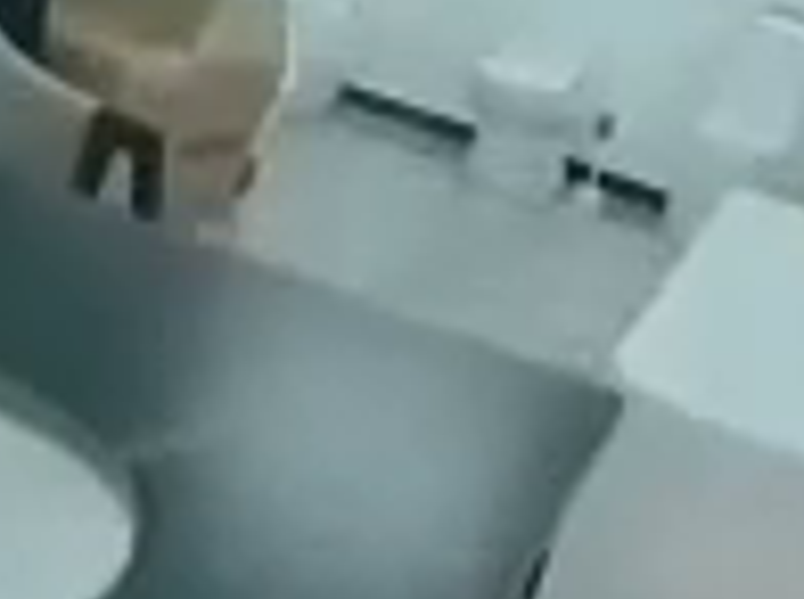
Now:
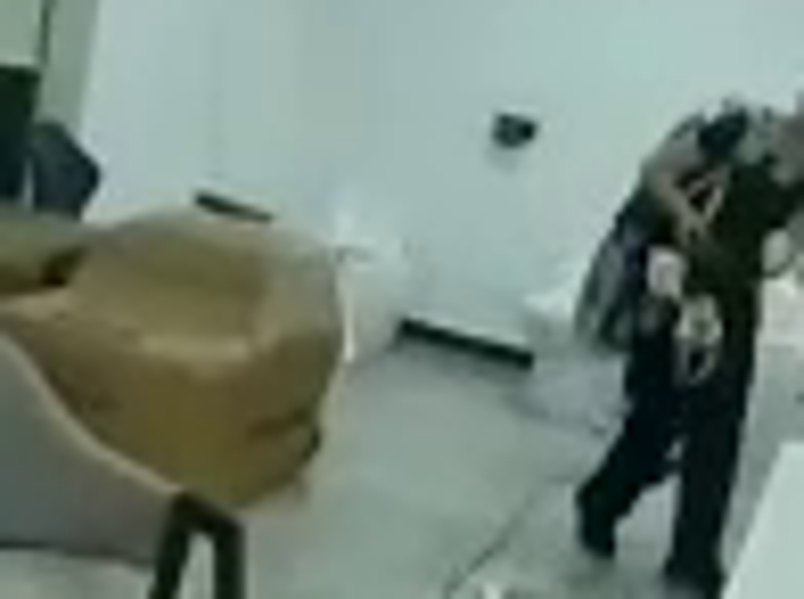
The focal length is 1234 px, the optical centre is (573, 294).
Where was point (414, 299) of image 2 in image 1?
[360, 63]
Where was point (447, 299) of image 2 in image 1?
[393, 66]
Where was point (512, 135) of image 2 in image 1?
out of view
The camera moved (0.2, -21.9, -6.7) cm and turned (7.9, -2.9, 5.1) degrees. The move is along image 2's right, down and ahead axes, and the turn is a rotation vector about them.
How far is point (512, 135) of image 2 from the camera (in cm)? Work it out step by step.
In image 1: out of view, so can't triangulate
Depth by eye ≈ 477.2 cm
